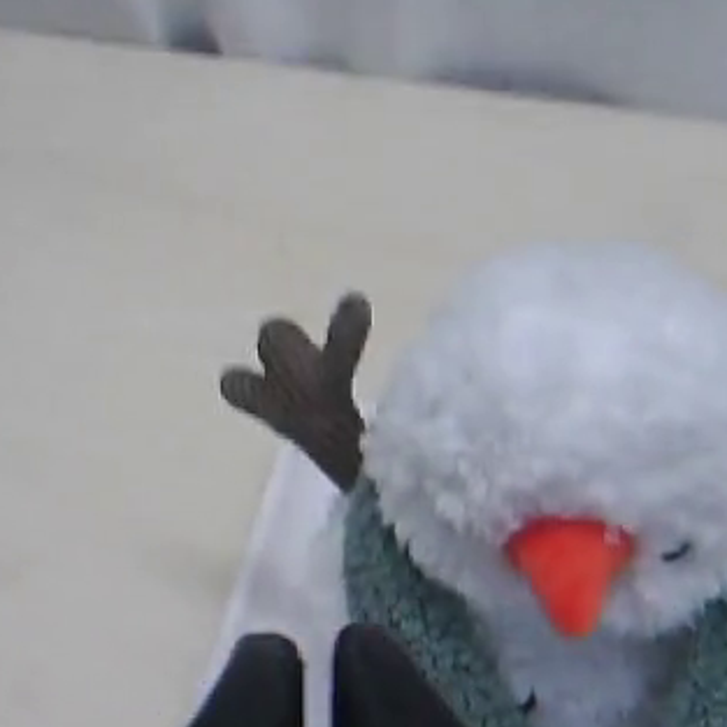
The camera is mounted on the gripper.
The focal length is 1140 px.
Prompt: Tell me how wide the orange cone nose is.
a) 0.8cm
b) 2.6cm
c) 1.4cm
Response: b

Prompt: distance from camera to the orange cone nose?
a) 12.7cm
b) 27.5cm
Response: b

